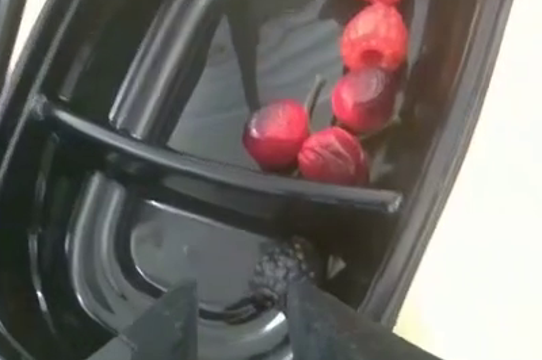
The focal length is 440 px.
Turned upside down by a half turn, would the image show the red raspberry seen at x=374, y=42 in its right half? No
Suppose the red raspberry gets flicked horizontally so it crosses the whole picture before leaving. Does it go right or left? Left
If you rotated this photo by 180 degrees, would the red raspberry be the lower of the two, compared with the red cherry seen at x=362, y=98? Yes
